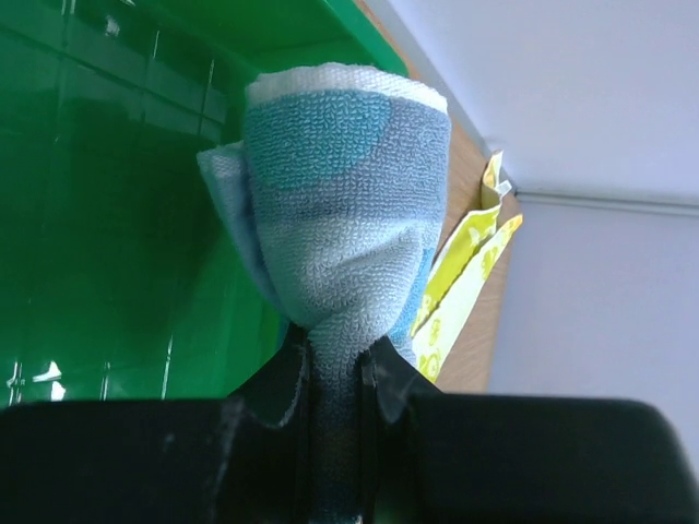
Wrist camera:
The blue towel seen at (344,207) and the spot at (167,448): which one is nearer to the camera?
The spot at (167,448).
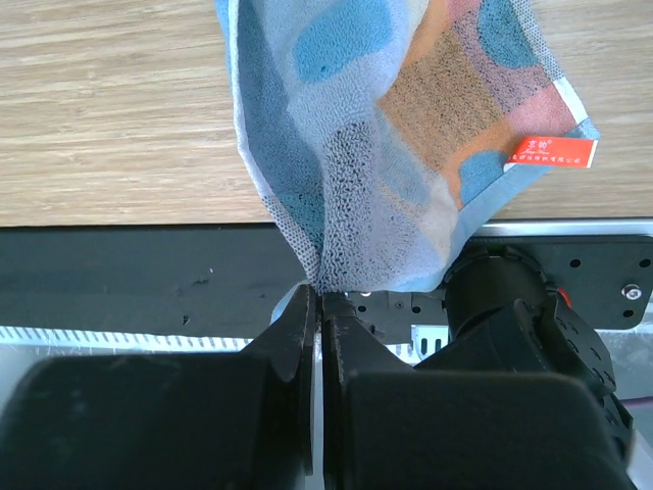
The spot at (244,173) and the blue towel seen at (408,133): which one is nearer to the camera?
The blue towel seen at (408,133).
